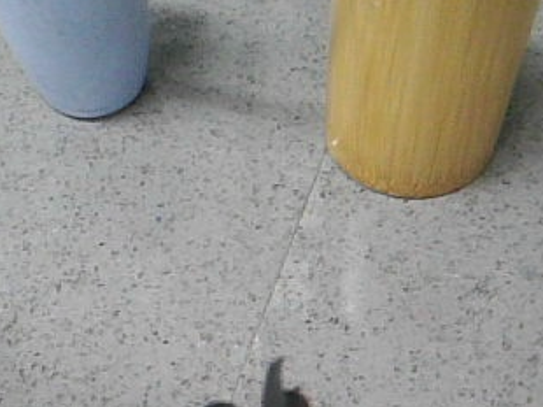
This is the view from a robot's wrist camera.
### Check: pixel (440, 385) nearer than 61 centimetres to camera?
yes

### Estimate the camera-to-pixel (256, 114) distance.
It's roughly 43.3 centimetres from the lens.

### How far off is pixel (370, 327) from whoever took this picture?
Maybe 35.7 centimetres.

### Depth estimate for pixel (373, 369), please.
Around 34.5 centimetres.

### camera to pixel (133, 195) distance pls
I'd estimate 40.3 centimetres.

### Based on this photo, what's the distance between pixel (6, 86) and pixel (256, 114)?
It's about 13.4 centimetres.

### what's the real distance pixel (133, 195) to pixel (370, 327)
About 12.8 centimetres, straight-line.

